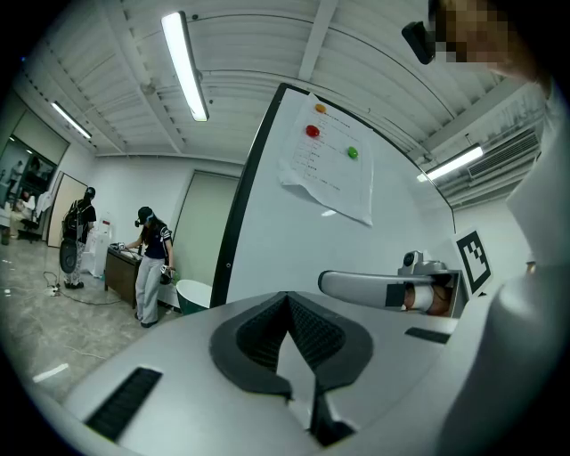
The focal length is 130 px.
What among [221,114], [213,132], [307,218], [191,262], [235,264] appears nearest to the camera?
[235,264]

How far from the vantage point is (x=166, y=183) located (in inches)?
81.51

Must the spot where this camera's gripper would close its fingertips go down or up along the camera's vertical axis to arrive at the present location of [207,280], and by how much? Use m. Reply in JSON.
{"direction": "down", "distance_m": 0.874}

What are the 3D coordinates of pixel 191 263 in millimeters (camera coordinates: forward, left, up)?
(2037, 1656, -627)

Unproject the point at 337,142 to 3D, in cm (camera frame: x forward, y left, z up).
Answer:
(26.7, -12.0, 19.7)

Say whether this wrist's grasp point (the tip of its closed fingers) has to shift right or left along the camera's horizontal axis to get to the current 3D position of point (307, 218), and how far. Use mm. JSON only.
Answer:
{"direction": "right", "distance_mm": 27}

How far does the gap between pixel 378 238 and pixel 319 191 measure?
0.163 m

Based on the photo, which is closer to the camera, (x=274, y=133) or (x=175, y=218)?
(x=274, y=133)

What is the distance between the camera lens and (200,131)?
1733 millimetres

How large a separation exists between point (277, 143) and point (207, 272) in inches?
96.80

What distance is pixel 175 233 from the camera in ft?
6.745

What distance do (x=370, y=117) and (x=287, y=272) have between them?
1719 millimetres

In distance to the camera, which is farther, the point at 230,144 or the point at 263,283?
the point at 230,144

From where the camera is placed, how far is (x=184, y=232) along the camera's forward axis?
209.9 centimetres

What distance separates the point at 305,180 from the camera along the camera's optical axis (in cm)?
22.0

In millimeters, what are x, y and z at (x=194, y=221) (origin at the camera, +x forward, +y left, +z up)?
(2168, 1647, 113)

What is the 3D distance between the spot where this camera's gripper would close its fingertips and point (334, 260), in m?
0.126

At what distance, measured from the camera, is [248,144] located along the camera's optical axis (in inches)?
79.91

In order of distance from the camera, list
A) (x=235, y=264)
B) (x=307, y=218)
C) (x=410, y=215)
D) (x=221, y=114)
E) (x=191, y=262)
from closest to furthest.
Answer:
(x=235, y=264)
(x=307, y=218)
(x=410, y=215)
(x=221, y=114)
(x=191, y=262)

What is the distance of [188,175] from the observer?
2198 millimetres

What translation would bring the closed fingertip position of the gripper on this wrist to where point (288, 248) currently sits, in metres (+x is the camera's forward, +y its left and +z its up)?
(0.085, 0.004, 0.022)

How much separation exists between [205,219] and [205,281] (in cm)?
110.3

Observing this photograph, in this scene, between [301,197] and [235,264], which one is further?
[301,197]

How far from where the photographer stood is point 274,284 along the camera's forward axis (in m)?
0.181

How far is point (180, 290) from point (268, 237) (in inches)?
70.74

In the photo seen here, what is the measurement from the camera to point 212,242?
2.171 meters

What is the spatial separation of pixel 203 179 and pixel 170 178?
0.704 metres
